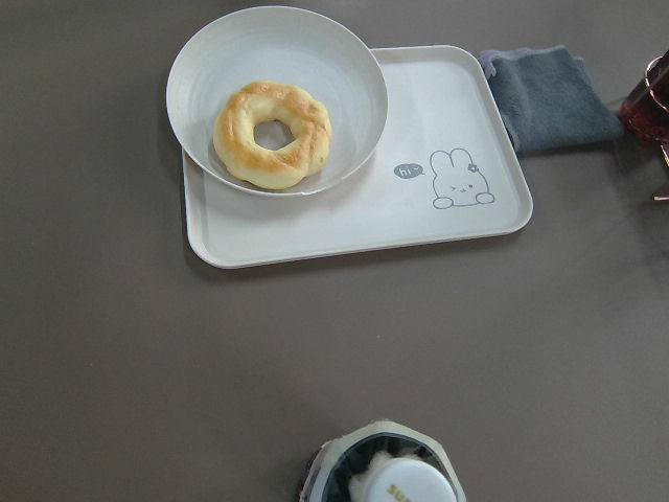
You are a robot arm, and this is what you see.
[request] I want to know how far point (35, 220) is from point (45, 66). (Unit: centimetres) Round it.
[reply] 17 cm
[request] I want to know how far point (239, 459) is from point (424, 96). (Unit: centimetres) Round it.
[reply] 37 cm
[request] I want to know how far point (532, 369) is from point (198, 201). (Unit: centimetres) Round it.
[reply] 31 cm
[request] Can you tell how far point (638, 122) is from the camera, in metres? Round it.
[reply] It's about 0.48 m away.
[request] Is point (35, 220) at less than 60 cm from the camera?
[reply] yes
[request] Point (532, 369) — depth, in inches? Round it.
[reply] Approximately 15 in.
